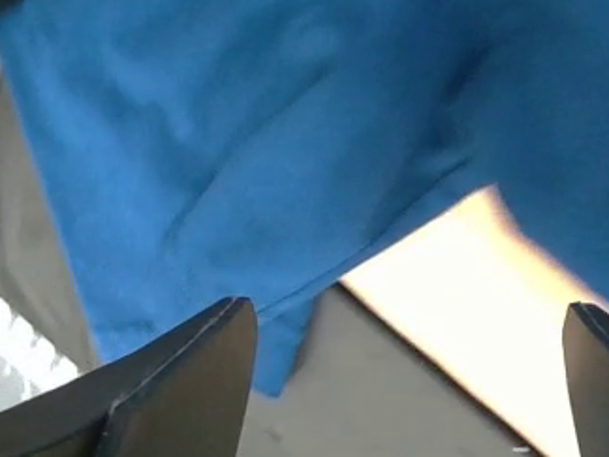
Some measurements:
[INFO] point (136,189) depth (from camera): 229 millimeters.
[INFO] point (226,183) depth (from camera): 209 millimeters.
[INFO] point (8,160) depth (from camera): 251 millimeters.
[INFO] point (269,435) depth (from camera): 250 millimeters.
[INFO] point (403,140) depth (from camera): 180 millimeters.
[INFO] point (442,34) depth (from camera): 165 millimeters.
[INFO] point (2,128) depth estimate: 247 millimeters.
[INFO] measured distance point (2,128) to point (403,140): 136 millimeters.
